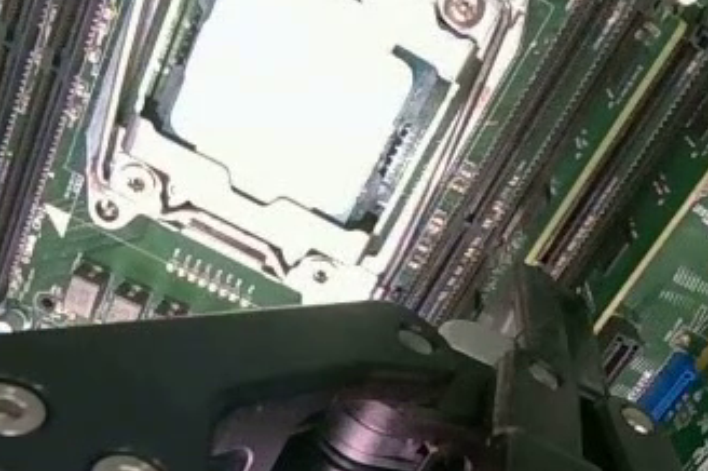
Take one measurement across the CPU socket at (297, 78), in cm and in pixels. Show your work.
True size ~ 7.7 cm
Edge pixels: (124, 20), (469, 137)
Size in pixels = sqrt((469 - 124)**2 + (137 - 20)**2) = 364 px
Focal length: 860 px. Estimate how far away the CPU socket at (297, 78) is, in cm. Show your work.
Distance = focal length * true size / size in pixels = 860 * 7.7 / 364 = 18.2 cm
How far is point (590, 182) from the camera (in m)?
0.192
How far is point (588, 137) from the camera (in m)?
0.191
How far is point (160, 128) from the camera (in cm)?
18.7
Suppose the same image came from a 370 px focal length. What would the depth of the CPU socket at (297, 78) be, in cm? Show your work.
Distance = focal length * true size / size in pixels = 370 * 7.7 / 364 = 7.8 cm
